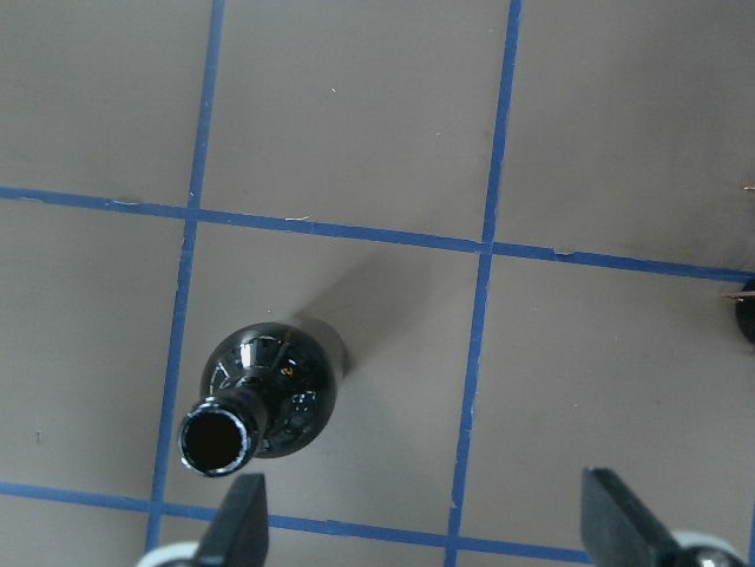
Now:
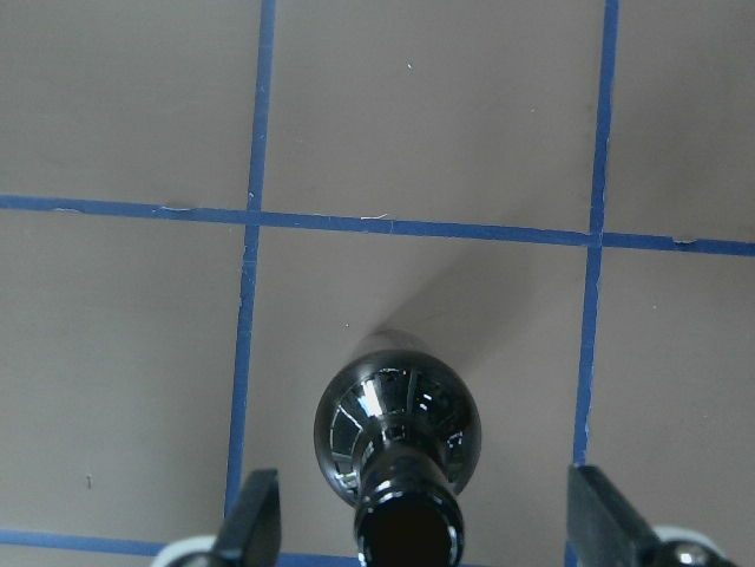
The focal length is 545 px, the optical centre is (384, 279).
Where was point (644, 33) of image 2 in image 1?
[538, 72]
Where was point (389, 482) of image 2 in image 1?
[209, 405]
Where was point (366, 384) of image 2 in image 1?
[244, 346]
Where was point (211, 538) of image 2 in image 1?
[142, 490]
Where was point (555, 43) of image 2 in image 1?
[460, 76]
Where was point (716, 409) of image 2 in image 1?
[585, 399]
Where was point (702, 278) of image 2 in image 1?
[577, 285]
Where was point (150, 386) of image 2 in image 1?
[95, 356]
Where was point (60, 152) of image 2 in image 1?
[28, 150]
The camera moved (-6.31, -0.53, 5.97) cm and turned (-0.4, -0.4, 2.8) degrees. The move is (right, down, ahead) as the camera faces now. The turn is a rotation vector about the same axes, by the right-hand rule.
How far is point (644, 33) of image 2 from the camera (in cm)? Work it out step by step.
Same point in image 1: (538, 72)
Lens distortion: small
With the camera's turn undone = (538, 72) rotated by (0.4, 0.4, -2.8) degrees = (532, 60)
Shift in x = 532 - 644 = -112 px
Pixels from centre = 532 - 384 = 148 px
Depth = (focal length × move right - pixels from centre × move ahead) / shift = (545 × (-6.31) - 148 × 5.97) / (-112) = (-3438.95 - 883.56) / (-112) = -4322.51 / (-112) = 38.6 cm
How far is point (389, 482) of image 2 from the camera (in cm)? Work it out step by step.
Same point in image 1: (209, 405)
Lens distortion: small
With the camera's turn undone = (209, 405) rotated by (0.4, 0.4, -2.8) degrees = (220, 409)
Shift in x = 220 - 389 = -169 px
Pixels from centre = 220 - 384 = -164 px
Depth = (focal length × move right - pixels from centre × move ahead) / shift = (545 × (-6.31) - (-164) × 5.97) / (-169) = (-3438.95 - (-979.08)) / (-169) = -2459.87 / (-169) = 14.6 cm
